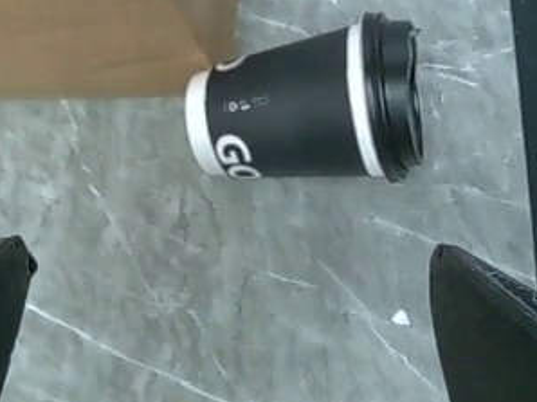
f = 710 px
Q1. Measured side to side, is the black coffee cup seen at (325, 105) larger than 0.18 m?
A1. no

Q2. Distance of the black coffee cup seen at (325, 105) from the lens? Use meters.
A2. 0.350 m

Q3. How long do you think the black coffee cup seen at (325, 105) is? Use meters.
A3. 0.124 m

